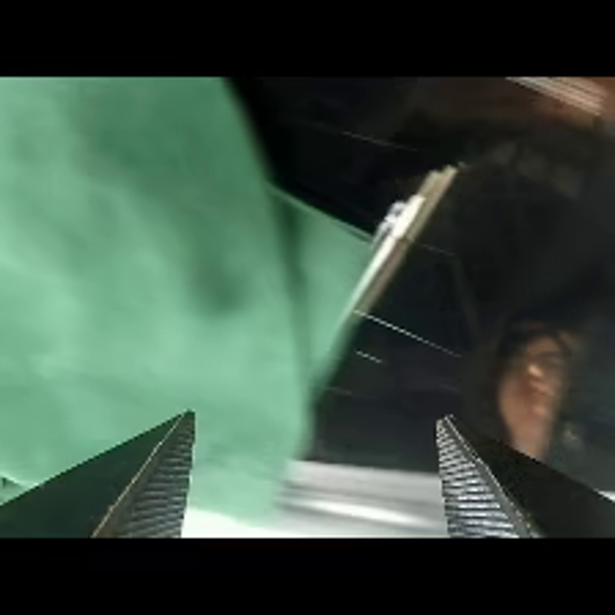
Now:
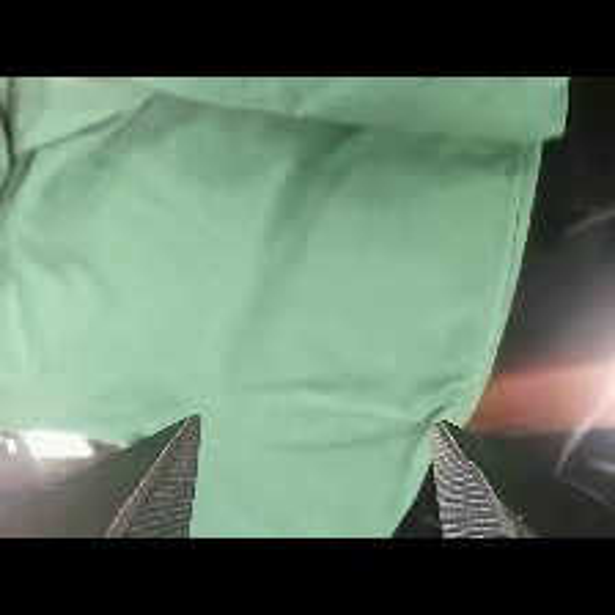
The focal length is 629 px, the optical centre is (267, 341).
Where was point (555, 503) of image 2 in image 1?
on the gripper
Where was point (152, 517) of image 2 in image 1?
on the gripper
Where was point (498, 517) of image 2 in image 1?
on the gripper
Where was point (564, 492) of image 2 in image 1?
on the gripper
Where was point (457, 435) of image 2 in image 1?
on the gripper
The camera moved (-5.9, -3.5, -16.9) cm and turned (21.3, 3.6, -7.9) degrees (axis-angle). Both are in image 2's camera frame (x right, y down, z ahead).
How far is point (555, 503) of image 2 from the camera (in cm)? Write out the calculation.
Same point in image 1: it moves with the camera, so can't triangulate
Depth by eye ~ 11.1 cm
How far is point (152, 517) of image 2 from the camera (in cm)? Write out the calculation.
Same point in image 1: it moves with the camera, so can't triangulate
Depth by eye ~ 13.2 cm
